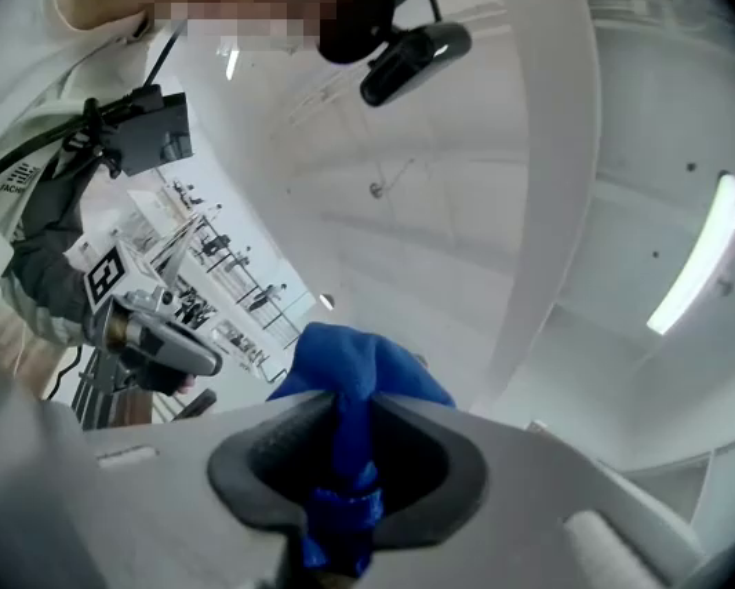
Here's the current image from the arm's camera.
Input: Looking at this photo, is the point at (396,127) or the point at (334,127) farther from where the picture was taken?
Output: The point at (334,127)
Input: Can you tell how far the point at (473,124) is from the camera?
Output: 5.1 feet
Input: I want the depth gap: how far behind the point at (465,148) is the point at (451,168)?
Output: 1.0 feet
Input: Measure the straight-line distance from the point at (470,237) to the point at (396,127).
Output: 5.6 feet
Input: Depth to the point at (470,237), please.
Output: 8.5 feet
